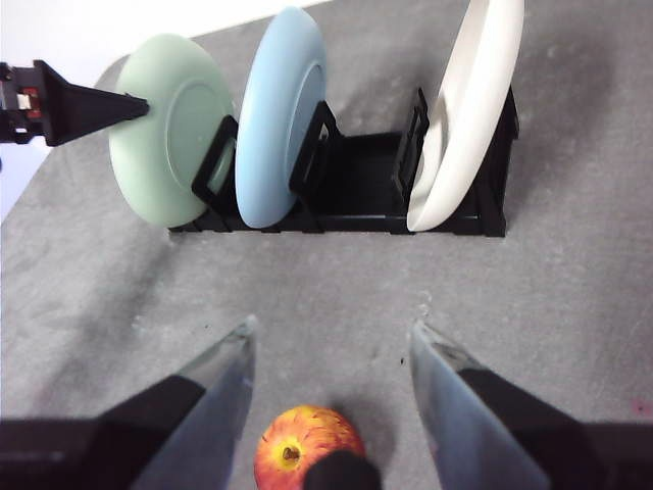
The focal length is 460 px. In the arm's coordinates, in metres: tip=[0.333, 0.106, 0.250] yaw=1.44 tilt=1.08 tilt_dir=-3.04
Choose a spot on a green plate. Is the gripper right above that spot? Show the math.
Green plate: pixel (157, 148)
Going straight down, the gripper lands at: (470, 485)
Gap right in the picture ≈ -0.212 m
Gap up in the picture ≈ 0.270 m
Picture right, in the arm's axes = (cos(yaw), sin(yaw)) = (cos(1.44), sin(1.44)) = (0.130, 0.991)
Picture up, in the arm's axes = (-sin(yaw), cos(yaw)) = (-0.991, 0.130)
Move = gap right × picture right + gap up × picture up = -0.212 × (0.130, 0.991) + 0.270 × (-0.991, 0.130) = (-0.295, -0.175) m
Target = tip + move = (0.333, 0.106) + (-0.295, -0.175) = (0.038, -0.069) m
Length of the move = √((-0.295)² + (-0.175)²) = 0.343 m
Lined up (within 0.02 m)? 0.343 ≥ 0.02, so no
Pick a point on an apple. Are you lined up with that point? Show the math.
Apple: pixel (307, 433)
Going straight down, the gripper lands at: (470, 485)
Gap right in the picture ≈ -0.090 m
Gap up in the picture ≈ 0.027 m
Picture right, in the arm's axes = (cos(yaw), sin(yaw)) = (cos(1.44), sin(1.44)) = (0.130, 0.991)
Picture up, in the arm's axes = (-sin(yaw), cos(yaw)) = (-0.991, 0.130)
Move = gap right × picture right + gap up × picture up = -0.090 × (0.130, 0.991) + 0.027 × (-0.991, 0.130) = (-0.038, -0.086) m
Target = tip + move = (0.333, 0.106) + (-0.038, -0.086) = (0.295, 0.020) m
Length of the move = √((-0.038)² + (-0.086)²) = 0.094 m
Lined up (within 0.02 m)? 0.094 ≥ 0.02, so no
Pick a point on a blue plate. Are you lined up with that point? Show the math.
Blue plate: pixel (287, 84)
Going straight down, the gripper lands at: (470, 485)
Gap right in the picture ≈ -0.062 m
Gap up in the picture ≈ 0.245 m
Picture right, in the arm's axes = (cos(yaw), sin(yaw)) = (cos(1.44), sin(1.44)) = (0.130, 0.991)
Picture up, in the arm's axes = (-sin(yaw), cos(yaw)) = (-0.991, 0.130)
Move = gap right × picture right + gap up × picture up = -0.062 × (0.130, 0.991) + 0.245 × (-0.991, 0.130) = (-0.251, -0.030) m
Target = tip + move = (0.333, 0.106) + (-0.251, -0.030) = (0.082, 0.076) m
Length of the move = √((-0.251)² + (-0.030)²) = 0.253 m
Lined up (within 0.02 m)? 0.253 ≥ 0.02, so no
